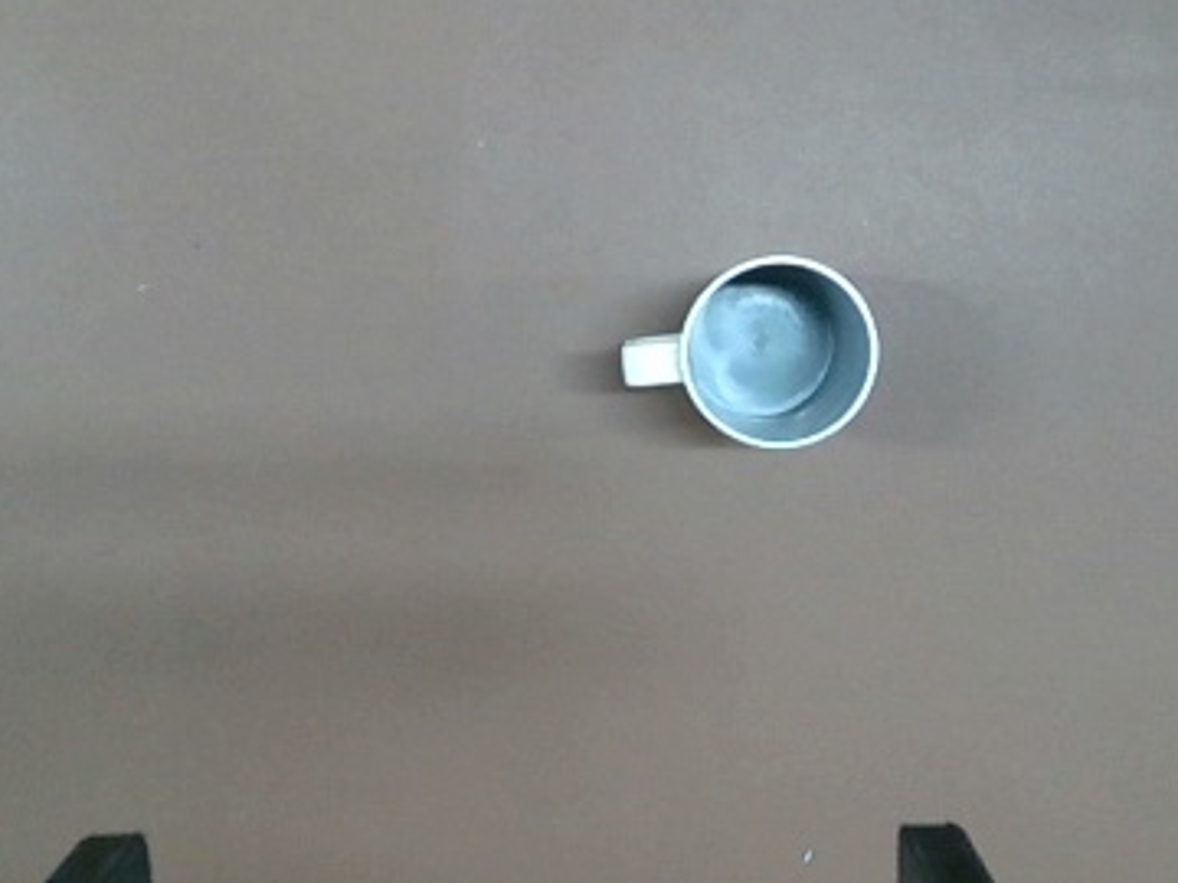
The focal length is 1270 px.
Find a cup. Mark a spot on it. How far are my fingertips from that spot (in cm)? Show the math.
Where the fingertips would meet: pixel (530, 848), depth ≈ 16.4 cm
Cup: pixel (777, 351), depth ≈ 62.7 cm
Ahead = object depth - fingertip depth = 62.7 - 16.4 = 46.3 cm
Right of the fingertips ≈ 9.1 cm
Down from the fingertips ≈ -7.8 cm
Total distance = sqrt(ahead^2 + right^2 + down^2) = sqrt(46.3^2 + 9.1^2 + (-7.8)^2) = 47.8 cm
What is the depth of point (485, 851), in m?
0.666
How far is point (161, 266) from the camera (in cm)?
64.4
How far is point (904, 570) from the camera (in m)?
0.644
